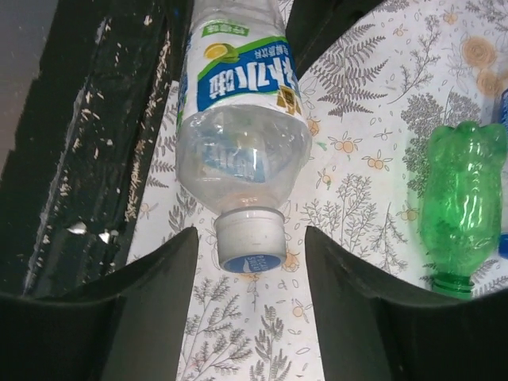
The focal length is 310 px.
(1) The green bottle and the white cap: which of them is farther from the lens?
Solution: The green bottle.
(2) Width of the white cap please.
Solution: 28mm.
